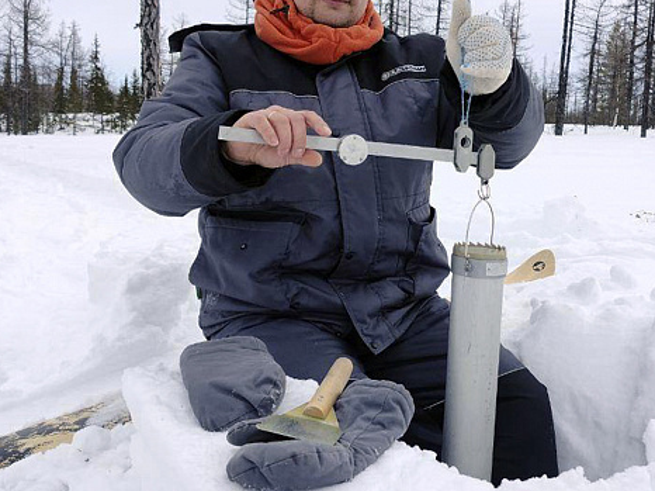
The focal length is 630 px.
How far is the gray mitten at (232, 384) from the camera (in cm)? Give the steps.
Edge pixels: (181, 381), (286, 381)
Actual size ≈ 25.1 cm
Size in pixels = 286 − 181 = 105 px
Distance from the camera = focal length × actual size ÷ size in pixels = 630 × 25.1 ÷ 105 = 150.6 cm
